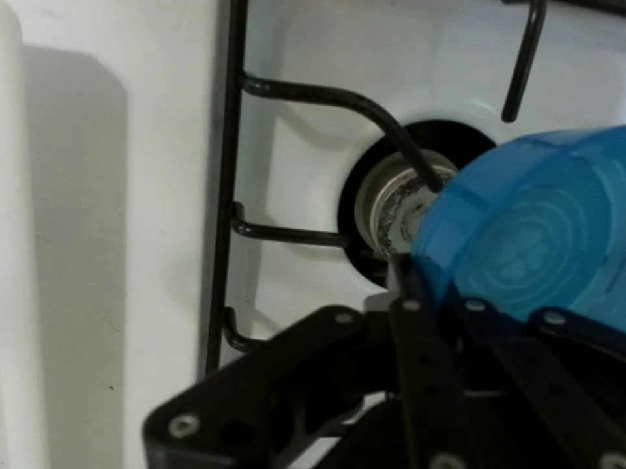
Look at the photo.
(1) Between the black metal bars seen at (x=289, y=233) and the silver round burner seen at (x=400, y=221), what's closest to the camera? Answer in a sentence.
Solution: Of the two, the black metal bars seen at (x=289, y=233) and the silver round burner seen at (x=400, y=221), the one nearest the camera is the black metal bars.
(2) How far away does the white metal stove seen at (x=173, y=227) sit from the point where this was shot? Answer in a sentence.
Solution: Along the camera's viewing axis, the white metal stove seen at (x=173, y=227) is 22 centimeters out.
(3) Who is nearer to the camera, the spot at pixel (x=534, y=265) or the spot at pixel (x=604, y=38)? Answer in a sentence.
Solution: Of the spot at pixel (x=534, y=265) and the spot at pixel (x=604, y=38), the shallower in depth is the spot at pixel (x=534, y=265).
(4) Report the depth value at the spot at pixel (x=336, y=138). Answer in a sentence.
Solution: The camera's distance to the spot at pixel (x=336, y=138) comes out to 24 centimeters.
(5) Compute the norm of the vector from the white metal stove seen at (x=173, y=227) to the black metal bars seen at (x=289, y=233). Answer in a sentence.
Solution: The segment joining the white metal stove seen at (x=173, y=227) and the black metal bars seen at (x=289, y=233) has a length of 6 centimeters.
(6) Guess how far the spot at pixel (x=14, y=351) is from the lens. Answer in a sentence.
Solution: The spot at pixel (x=14, y=351) has a depth from the camera of 19 centimeters.
